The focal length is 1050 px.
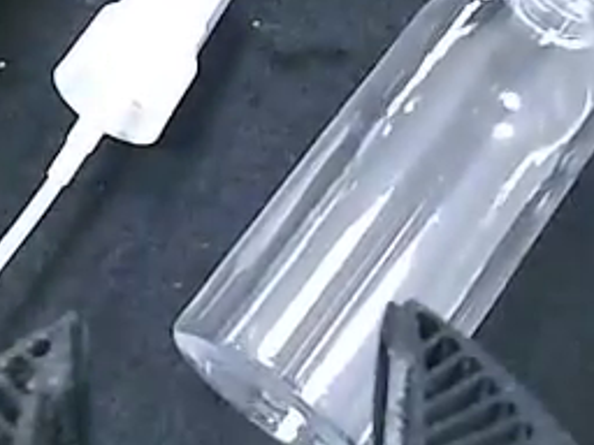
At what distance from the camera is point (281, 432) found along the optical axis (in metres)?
0.179

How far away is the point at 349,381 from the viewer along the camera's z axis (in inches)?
6.65

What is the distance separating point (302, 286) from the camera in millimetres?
174

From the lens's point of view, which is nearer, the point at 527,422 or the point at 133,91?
the point at 527,422

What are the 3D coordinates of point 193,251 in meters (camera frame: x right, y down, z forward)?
(-0.020, 0.006, 0.201)

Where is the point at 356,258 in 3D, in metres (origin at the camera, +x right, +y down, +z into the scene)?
(0.010, 0.006, 0.178)

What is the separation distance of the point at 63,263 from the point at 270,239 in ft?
0.134

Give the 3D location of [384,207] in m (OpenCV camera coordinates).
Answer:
(0.015, -0.003, 0.183)

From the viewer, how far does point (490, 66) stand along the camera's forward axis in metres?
0.199

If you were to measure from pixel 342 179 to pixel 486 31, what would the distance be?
1.66 inches

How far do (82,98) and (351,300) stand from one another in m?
0.064

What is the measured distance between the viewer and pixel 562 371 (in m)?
0.205

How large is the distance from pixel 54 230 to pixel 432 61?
7.9 centimetres

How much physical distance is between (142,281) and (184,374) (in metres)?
0.019

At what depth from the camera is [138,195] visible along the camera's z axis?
0.202 meters

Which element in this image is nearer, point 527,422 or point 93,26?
point 527,422

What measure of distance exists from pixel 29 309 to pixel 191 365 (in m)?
0.032

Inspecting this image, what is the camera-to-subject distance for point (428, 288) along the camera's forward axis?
17.9cm

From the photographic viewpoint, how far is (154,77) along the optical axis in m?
0.196

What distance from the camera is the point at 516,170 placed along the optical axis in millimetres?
191
